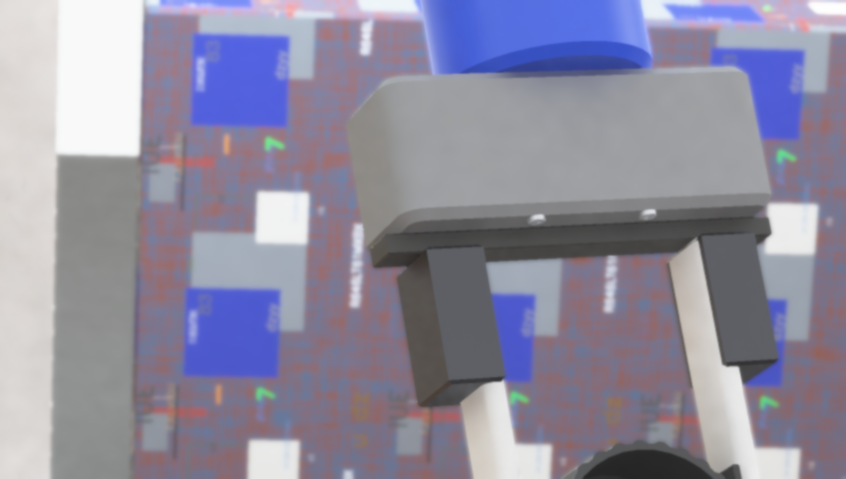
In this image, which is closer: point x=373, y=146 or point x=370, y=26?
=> point x=373, y=146
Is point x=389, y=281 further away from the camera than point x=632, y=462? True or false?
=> true
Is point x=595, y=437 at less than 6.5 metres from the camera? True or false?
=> true
